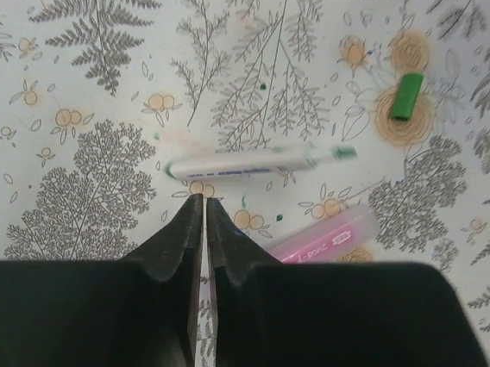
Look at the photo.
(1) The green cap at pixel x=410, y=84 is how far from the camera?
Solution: 217 millimetres
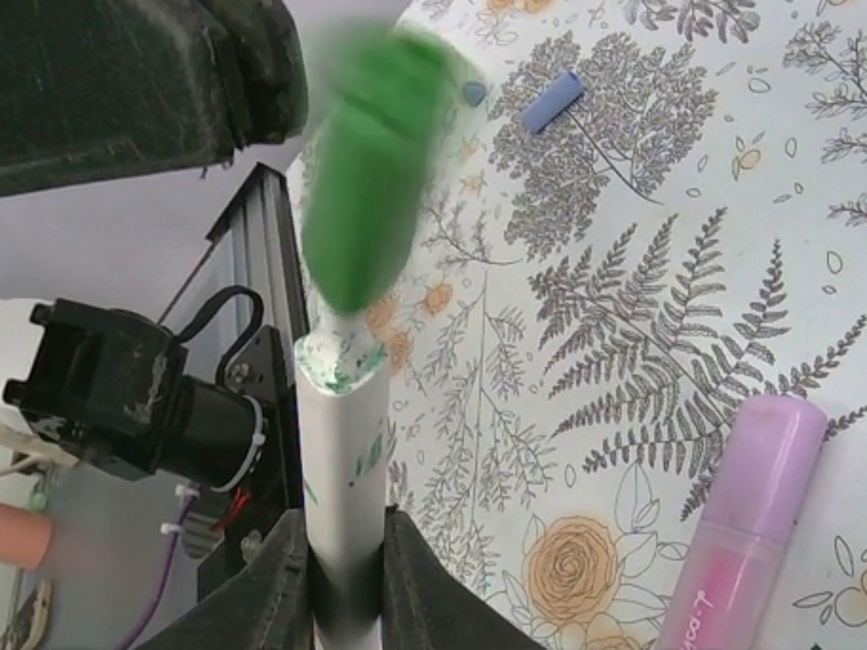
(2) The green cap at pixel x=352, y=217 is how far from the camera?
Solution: 80 millimetres
